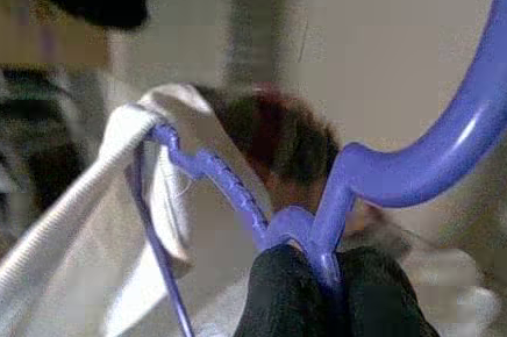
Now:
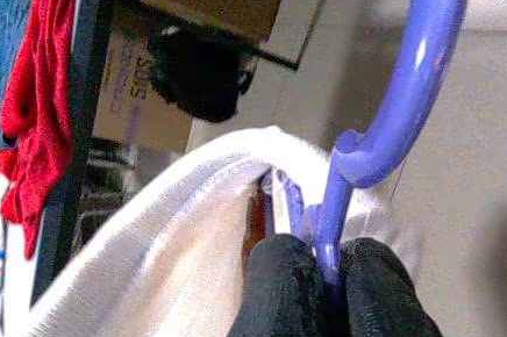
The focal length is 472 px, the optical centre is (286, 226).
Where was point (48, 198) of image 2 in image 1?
out of view
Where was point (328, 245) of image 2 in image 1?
on the gripper
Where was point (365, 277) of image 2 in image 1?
on the gripper
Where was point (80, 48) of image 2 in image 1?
out of view
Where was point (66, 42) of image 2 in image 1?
out of view
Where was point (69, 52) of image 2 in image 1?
out of view
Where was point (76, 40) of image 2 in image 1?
out of view
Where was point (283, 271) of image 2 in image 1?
on the gripper
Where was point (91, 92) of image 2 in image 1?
out of view
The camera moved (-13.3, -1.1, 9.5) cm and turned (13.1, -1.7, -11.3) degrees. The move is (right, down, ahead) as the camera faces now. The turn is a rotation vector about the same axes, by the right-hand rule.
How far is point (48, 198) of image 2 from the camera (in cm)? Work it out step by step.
In image 1: out of view, so can't triangulate
Depth ≈ 45.7 cm
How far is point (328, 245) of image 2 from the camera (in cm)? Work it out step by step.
In image 1: it moves with the camera, so can't triangulate
Depth ≈ 8.6 cm
